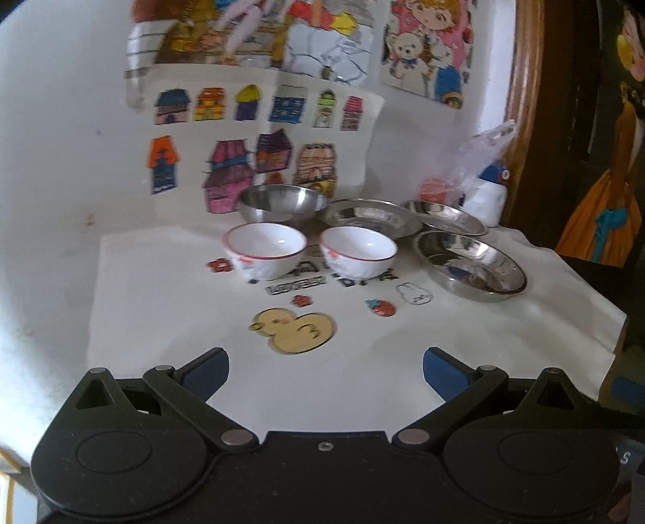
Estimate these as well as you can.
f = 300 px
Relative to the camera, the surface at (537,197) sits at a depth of 26 inches.
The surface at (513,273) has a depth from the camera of 15 inches.
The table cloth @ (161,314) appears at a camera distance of 10 inches.
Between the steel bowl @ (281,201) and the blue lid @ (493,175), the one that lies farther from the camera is the blue lid.
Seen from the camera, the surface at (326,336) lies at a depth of 10 inches.
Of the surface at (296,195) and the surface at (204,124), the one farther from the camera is the surface at (296,195).
